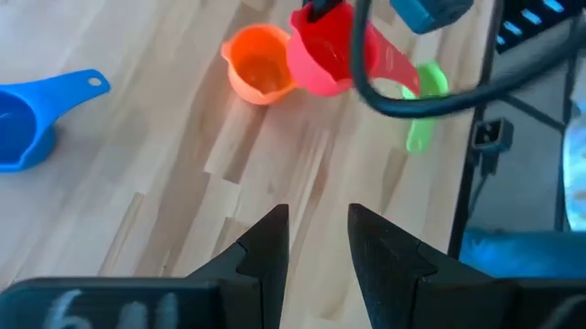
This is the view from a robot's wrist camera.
Prompt: How far apart are the fingertips and the red cup at column 318, row 46?
Response: 210 mm

Prompt: How big is the sideways gap from the hand to the blue cup at column 37, row 100, and which way?
Response: left 241 mm

Prompt: I'm trying to aim at the orange-yellow cup at column 255, row 50 — tell me the sideways and up/down shift.
Response: left 61 mm / up 66 mm

Prompt: Quick check: fingertips to the orange-yellow cup at column 255, row 50, along the approach axis, how far?
Response: 303 mm

Prompt: how far forward must the claw go to be level with the blue cup at column 37, row 100
Response: 170 mm

